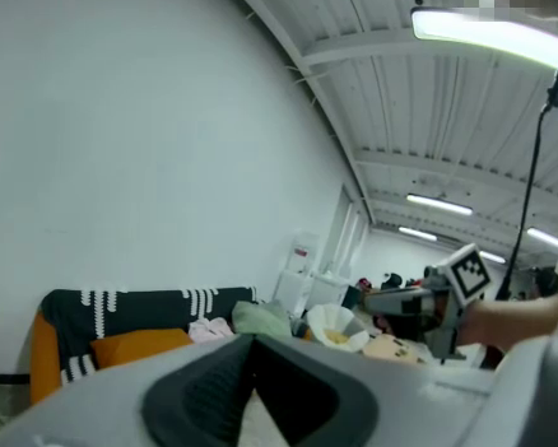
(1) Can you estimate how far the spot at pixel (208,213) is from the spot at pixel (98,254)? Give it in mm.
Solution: 839
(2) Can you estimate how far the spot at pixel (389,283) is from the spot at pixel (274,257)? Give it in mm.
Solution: 2382
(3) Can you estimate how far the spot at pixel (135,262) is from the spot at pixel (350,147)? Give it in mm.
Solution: 3760
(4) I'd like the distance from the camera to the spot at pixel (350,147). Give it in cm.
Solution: 349.5
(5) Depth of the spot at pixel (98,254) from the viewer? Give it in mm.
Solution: 798
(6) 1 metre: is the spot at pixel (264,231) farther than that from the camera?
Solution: Yes
